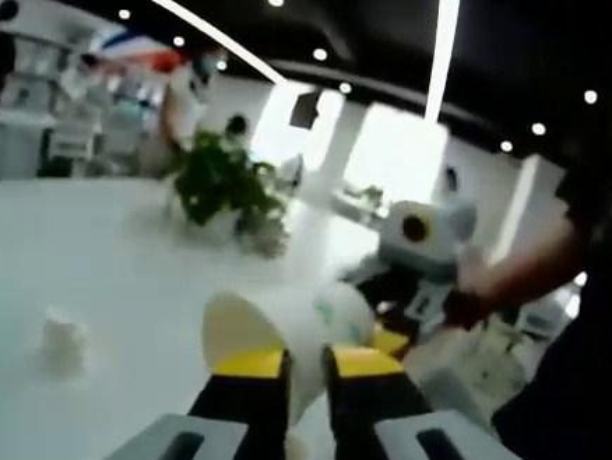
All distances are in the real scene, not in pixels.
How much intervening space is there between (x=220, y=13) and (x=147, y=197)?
3.972 m

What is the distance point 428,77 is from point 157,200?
417.3 centimetres

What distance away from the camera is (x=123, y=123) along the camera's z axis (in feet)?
8.077

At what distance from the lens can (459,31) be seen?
220.9 centimetres

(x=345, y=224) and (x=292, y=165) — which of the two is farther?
(x=292, y=165)

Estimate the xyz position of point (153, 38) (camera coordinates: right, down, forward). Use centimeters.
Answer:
(-284.3, -353.3, 415.0)

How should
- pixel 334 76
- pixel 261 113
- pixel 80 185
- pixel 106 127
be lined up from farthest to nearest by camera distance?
pixel 261 113, pixel 334 76, pixel 106 127, pixel 80 185

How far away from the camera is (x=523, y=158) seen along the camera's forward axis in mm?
4126

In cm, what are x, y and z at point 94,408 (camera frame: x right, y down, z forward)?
(-24.4, 21.2, 23.4)

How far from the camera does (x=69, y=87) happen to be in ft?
8.709

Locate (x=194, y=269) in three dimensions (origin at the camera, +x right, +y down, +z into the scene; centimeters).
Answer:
(-26.3, 9.4, 67.0)

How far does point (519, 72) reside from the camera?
2323mm

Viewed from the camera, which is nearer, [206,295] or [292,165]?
[206,295]

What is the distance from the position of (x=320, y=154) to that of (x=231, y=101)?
2.302 metres

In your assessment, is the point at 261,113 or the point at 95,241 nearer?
the point at 95,241

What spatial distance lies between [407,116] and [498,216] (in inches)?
93.65

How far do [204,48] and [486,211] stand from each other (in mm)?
5965

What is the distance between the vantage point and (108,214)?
740 millimetres

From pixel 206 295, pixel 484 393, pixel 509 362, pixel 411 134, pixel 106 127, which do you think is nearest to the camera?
pixel 206 295

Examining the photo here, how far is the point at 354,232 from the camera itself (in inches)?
67.15

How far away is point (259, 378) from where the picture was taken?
3.63 inches

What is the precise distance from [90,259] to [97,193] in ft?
1.592

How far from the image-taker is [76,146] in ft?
6.846
